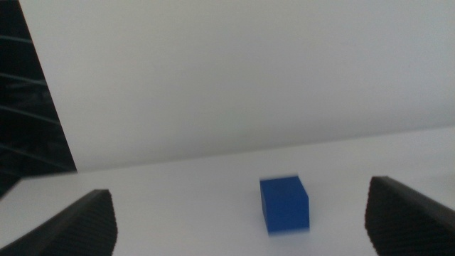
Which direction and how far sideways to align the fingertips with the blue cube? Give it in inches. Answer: 2.4 inches to the right
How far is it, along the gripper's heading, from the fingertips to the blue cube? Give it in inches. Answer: Approximately 8.8 inches
